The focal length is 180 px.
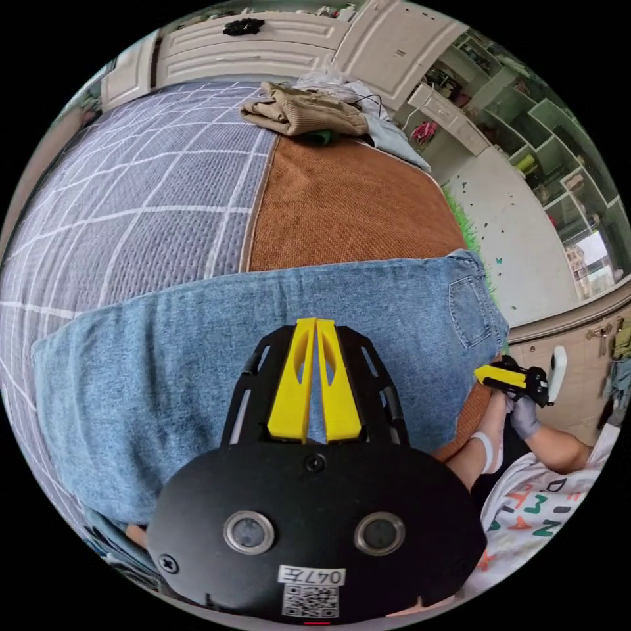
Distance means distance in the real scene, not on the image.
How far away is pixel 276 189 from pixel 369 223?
0.39 meters

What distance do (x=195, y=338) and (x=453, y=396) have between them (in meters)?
0.83

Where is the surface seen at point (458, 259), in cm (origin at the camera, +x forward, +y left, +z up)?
(69.7, -65.8, 28.5)

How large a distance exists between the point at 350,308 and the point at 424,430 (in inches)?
18.31

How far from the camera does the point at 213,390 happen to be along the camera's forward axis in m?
0.35

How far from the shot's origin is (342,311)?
1.614 feet

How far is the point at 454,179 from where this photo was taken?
2356 mm

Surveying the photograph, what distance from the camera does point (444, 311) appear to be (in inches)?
24.39

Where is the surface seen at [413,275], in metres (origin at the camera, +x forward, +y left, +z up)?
(0.623, -0.352, 0.166)

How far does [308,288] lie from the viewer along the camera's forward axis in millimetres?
473

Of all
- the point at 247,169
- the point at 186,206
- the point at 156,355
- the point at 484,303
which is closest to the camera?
the point at 156,355

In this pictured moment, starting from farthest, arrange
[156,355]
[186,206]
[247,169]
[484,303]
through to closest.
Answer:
1. [484,303]
2. [247,169]
3. [186,206]
4. [156,355]

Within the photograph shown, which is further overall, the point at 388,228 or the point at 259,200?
the point at 388,228

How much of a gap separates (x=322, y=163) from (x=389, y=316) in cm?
78.8

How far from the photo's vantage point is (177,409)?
0.997 feet

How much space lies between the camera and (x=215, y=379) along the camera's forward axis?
355 mm

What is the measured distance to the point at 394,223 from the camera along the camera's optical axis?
72.8 centimetres

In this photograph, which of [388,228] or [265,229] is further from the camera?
[388,228]

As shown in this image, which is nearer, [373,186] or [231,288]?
[231,288]

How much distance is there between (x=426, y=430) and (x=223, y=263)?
2.610 feet

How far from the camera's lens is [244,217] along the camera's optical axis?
51.2 centimetres

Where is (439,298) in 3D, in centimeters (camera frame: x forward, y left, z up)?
(62.9, -46.9, 8.7)

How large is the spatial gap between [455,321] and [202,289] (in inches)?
34.11
